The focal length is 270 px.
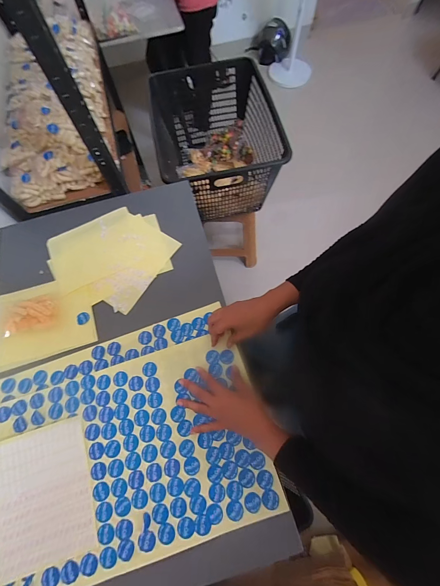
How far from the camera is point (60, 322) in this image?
22.13 inches

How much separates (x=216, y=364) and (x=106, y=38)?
4.338 ft

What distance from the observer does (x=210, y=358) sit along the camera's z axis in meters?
0.54

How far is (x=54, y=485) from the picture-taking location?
47.1 cm

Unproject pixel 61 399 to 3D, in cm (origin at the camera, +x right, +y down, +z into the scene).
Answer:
(-30.5, 20.5, 52.1)

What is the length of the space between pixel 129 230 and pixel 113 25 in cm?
96.3

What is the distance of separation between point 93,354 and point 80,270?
0.19m

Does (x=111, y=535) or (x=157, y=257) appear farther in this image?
(x=157, y=257)

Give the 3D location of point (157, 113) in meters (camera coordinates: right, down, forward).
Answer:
(-0.240, -0.693, 1.043)

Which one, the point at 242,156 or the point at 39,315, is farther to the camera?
the point at 242,156

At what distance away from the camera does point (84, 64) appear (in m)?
0.83

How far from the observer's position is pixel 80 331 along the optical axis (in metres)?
0.57

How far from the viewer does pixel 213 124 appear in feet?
3.77

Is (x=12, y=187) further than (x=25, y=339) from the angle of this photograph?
Yes

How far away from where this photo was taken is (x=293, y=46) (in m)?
1.91

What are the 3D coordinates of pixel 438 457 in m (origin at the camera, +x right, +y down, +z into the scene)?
(0.384, 0.290, 0.475)

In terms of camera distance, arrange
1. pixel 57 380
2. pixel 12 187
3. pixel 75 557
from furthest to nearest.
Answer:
1. pixel 12 187
2. pixel 57 380
3. pixel 75 557

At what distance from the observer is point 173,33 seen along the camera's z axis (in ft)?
3.65

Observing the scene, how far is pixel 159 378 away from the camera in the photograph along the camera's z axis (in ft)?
1.74

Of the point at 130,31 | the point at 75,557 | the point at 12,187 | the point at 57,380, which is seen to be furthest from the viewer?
the point at 130,31

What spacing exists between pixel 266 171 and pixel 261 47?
1.54m

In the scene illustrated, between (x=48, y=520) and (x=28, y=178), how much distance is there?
73.3cm

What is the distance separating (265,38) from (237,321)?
7.230 feet
